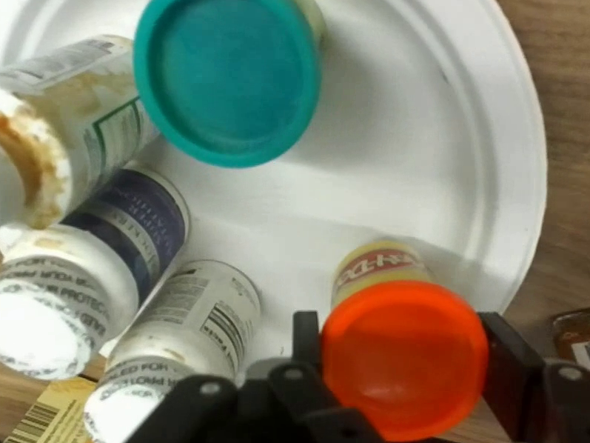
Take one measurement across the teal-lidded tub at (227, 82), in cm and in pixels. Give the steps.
True span ≈ 5.0 cm
Edges: (136, 84), (320, 84)
Span in pixels = 320 − 136 = 184 px
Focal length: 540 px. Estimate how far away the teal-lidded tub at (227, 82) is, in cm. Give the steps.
Distance = focal length × true span / span in pixels = 540 × 5.0 / 184 = 14.7 cm
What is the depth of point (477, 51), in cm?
16.1
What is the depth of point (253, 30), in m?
0.139
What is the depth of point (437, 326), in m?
0.151
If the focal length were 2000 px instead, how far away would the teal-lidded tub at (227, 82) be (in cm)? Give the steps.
Distance = focal length × true span / span in pixels = 2000 × 5.0 / 184 = 54.3 cm
